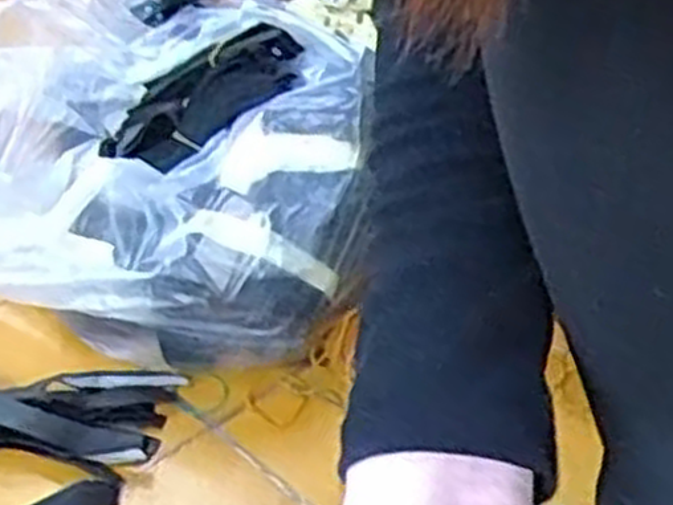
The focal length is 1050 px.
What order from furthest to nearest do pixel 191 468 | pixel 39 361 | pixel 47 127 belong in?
pixel 47 127
pixel 39 361
pixel 191 468

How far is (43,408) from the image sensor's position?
629 mm

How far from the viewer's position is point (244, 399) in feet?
2.166

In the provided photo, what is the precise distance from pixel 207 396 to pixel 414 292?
1.141 ft

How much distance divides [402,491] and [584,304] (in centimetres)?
8.6

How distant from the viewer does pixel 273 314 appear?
62.6 cm

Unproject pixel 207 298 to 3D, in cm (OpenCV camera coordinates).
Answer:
(-7.7, 2.7, 62.1)

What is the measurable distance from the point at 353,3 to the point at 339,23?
1.9 cm

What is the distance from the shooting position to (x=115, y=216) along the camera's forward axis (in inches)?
26.42

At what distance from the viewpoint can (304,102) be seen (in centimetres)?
67.8

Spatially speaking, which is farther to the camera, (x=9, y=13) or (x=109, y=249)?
(x=9, y=13)

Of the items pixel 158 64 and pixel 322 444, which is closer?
pixel 322 444

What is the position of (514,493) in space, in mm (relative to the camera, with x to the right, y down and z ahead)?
(51, 69, 307)

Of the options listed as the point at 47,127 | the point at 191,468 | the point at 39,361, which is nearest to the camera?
the point at 191,468

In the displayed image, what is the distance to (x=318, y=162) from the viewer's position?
2.204 ft

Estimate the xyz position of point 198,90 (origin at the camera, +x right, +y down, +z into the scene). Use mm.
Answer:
(-98, -114, 740)

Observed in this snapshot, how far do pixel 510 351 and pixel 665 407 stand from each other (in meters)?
0.056

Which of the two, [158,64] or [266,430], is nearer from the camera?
[266,430]

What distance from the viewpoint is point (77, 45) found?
84.6cm

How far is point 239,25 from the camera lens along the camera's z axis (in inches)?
31.18

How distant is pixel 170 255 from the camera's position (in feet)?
2.026

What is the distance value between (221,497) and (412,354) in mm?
301

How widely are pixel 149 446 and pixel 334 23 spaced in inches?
13.32
